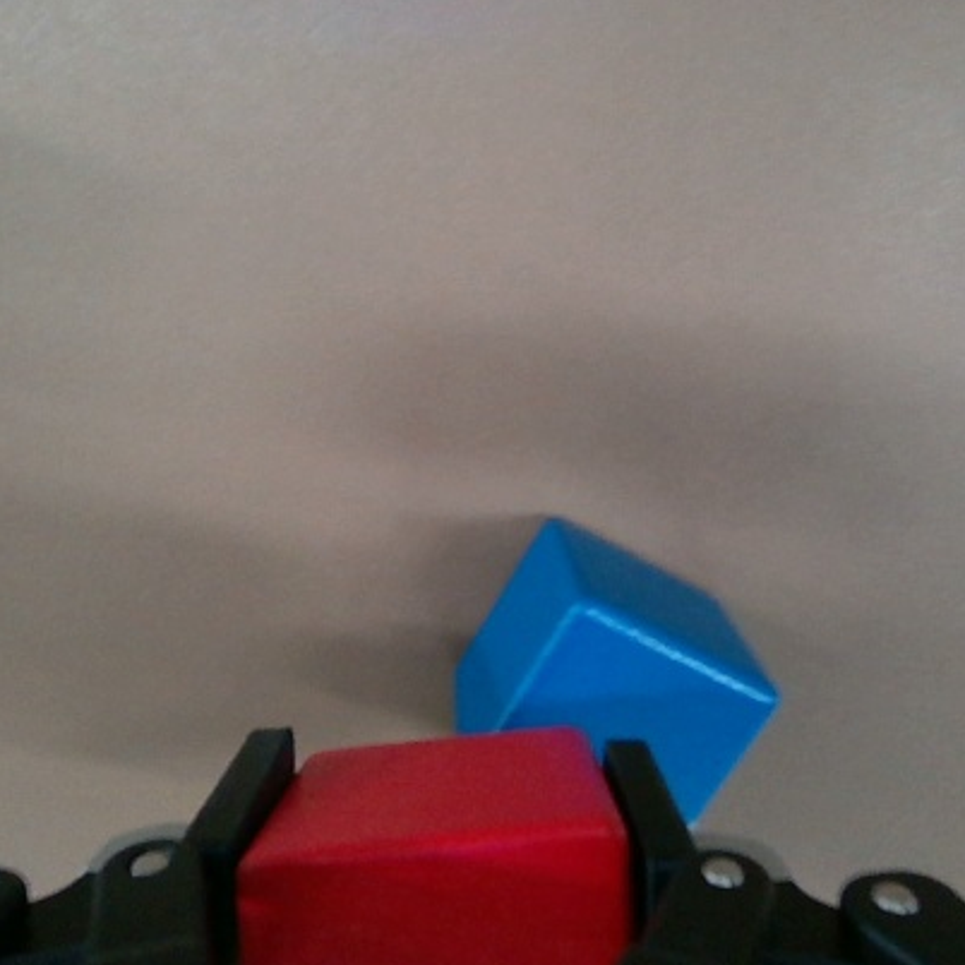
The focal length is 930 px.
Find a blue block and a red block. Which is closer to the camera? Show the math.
Blue block: pixel (615, 668), depth ≈ 18.4 cm
Red block: pixel (438, 872), depth ≈ 12.0 cm
Compare the depths: 12.0 < 18.4
Answer: red block
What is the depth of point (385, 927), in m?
0.120
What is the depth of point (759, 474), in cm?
22.5
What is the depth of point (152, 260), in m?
0.203
